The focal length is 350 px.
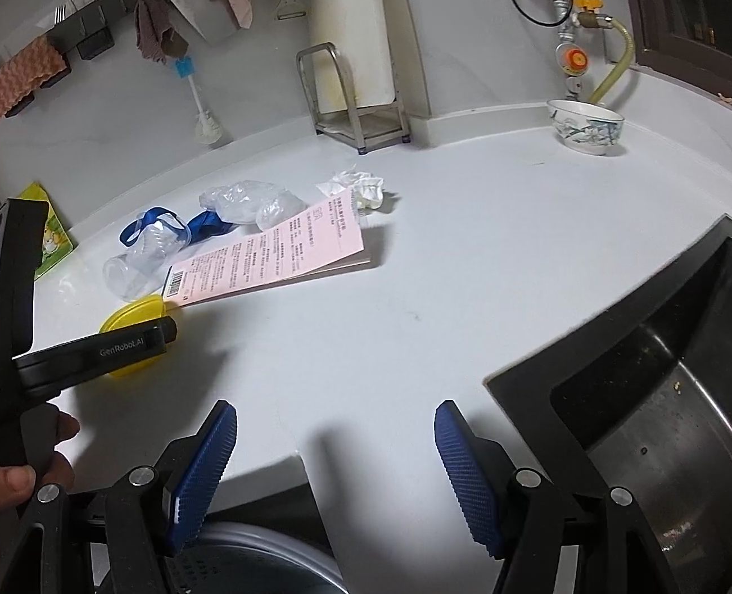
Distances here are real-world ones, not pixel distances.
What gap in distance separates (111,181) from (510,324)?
2.239 ft

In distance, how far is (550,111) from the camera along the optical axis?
0.379 meters

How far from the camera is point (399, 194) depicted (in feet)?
1.095

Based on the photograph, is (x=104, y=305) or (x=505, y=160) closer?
(x=104, y=305)

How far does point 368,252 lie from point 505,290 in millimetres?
107

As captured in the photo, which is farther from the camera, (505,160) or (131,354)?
(505,160)

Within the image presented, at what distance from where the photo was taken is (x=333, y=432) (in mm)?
155

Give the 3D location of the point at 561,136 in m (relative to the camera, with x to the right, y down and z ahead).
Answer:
(0.281, -0.232, 0.398)

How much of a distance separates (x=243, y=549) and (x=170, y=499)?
168 millimetres

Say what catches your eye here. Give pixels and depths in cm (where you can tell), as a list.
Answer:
- grey bin (278, 574)
- patterned bowl (587, 127): 33.5 cm
- black sink (671, 405)

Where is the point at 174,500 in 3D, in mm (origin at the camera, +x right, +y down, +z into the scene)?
(-43, 46, 60)

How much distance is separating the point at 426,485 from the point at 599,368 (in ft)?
0.364

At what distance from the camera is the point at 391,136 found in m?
0.451

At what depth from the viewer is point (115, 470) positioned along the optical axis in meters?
0.147

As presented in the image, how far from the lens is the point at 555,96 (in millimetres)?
459

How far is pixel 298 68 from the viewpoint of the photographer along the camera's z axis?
51.7 centimetres

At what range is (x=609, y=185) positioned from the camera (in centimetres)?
30.3

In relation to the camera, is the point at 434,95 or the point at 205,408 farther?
the point at 434,95
